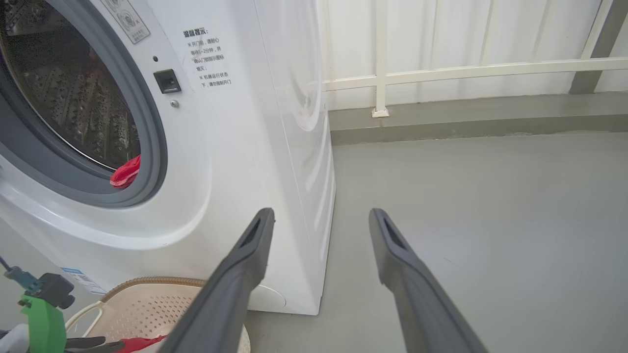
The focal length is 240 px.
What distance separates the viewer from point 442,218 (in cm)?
61.1

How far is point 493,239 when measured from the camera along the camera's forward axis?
0.54 meters

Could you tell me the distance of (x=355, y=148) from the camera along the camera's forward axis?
97.2cm

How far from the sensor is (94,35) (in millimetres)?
213

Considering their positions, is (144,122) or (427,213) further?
(427,213)

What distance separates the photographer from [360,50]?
2.992 feet

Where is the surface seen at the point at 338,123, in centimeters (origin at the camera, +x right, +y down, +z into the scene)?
(11.5, -21.4, 103.0)

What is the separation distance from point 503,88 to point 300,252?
3.780 ft

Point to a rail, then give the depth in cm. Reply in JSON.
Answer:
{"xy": [466, 69], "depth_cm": 88.6}

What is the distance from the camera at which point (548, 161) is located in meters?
0.72

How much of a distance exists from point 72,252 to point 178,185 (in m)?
0.34

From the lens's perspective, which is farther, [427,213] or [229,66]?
[427,213]

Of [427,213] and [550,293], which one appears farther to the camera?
[427,213]

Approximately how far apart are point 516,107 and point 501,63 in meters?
0.18

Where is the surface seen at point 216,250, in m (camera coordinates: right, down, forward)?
(-0.143, 0.116, 0.356)

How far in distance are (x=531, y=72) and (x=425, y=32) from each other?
17.18 inches

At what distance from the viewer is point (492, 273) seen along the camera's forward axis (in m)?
0.47

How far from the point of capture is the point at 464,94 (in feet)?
3.34
